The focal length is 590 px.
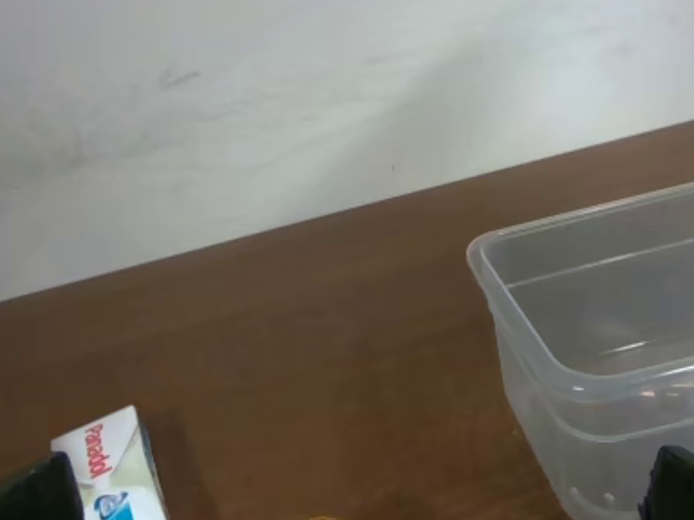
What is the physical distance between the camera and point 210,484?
33.4 centimetres

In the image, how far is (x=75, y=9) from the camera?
1.720 ft

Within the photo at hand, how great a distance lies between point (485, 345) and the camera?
0.386 metres

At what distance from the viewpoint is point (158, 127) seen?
576mm

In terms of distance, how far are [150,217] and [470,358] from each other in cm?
38.3

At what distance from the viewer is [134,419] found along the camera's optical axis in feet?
1.153

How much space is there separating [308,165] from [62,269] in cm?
28.0

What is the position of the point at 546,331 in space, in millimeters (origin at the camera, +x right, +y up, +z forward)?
(115, -41, 333)

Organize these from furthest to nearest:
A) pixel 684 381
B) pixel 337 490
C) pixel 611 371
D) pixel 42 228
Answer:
pixel 42 228 > pixel 611 371 > pixel 337 490 > pixel 684 381

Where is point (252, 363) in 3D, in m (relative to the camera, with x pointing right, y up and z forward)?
(-0.068, -0.076, 0.428)

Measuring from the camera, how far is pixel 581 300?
32.6 centimetres

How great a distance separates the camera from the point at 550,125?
632mm

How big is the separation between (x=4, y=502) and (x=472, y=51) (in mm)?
589

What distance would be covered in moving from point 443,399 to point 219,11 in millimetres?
403

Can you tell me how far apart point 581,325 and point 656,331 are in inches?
1.99

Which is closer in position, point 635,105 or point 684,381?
point 684,381

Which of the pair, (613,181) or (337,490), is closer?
(337,490)

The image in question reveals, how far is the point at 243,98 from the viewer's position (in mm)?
576

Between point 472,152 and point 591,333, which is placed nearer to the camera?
point 591,333

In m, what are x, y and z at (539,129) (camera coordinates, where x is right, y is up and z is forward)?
(0.209, 0.142, 0.632)

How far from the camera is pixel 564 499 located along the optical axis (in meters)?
0.255

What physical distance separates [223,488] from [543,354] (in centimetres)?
20.1

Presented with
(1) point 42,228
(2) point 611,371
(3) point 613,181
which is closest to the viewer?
(2) point 611,371
